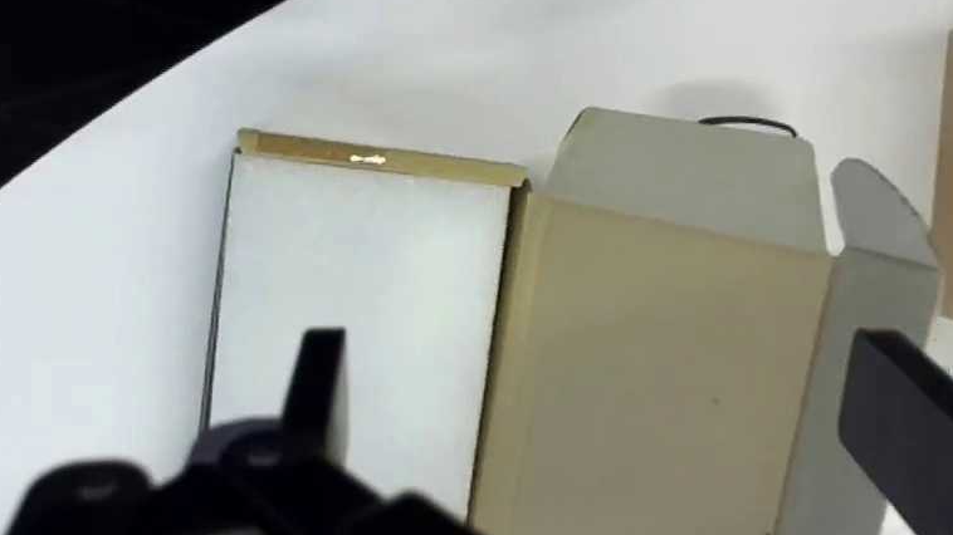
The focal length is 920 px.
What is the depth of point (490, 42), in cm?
41.5
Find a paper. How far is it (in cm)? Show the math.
Position in the image: (375, 293)
Edges: (217, 314), (486, 351)
Span in pixels = √((486 - 217)² + (351 - 314)²) = 272 px
Actual span ≈ 11.6 cm
Distance from the camera = focal length · actual span / span in pixels = 920 · 11.6 / 272 = 39.2 cm
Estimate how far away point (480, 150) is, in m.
0.422
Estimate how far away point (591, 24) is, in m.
0.420
